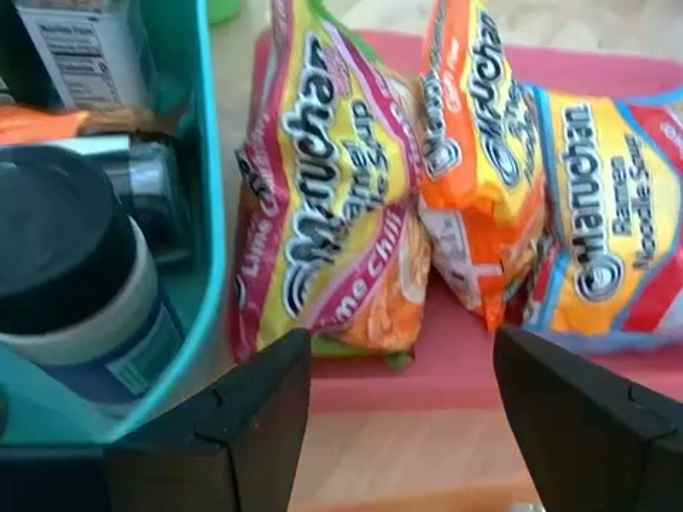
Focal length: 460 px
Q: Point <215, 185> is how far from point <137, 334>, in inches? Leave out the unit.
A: 2.3
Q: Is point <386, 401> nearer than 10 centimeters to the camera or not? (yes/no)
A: no
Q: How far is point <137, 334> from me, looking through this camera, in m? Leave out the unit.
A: 0.137
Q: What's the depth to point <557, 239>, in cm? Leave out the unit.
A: 21.1
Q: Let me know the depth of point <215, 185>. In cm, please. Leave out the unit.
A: 11.0
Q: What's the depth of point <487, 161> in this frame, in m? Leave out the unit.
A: 0.158
